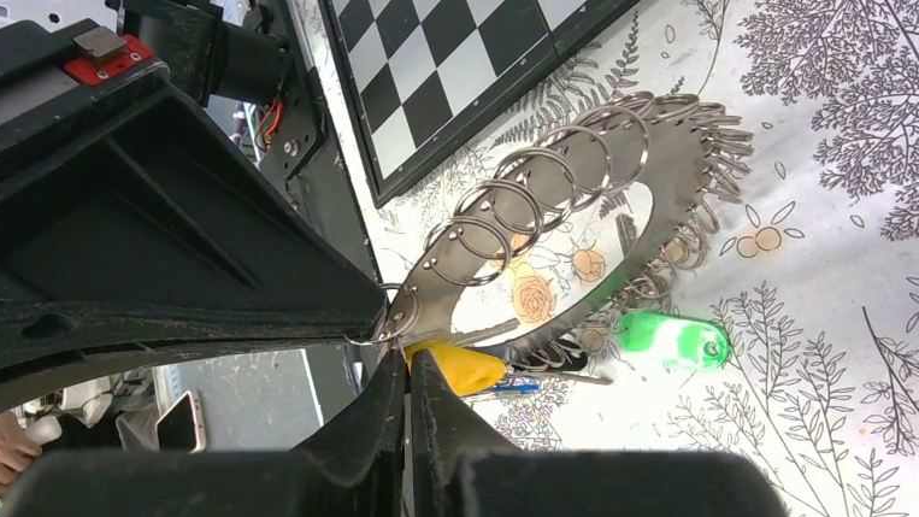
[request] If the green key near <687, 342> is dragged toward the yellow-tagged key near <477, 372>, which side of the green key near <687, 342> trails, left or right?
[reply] right
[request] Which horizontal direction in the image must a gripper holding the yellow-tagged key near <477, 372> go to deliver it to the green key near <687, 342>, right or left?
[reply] right
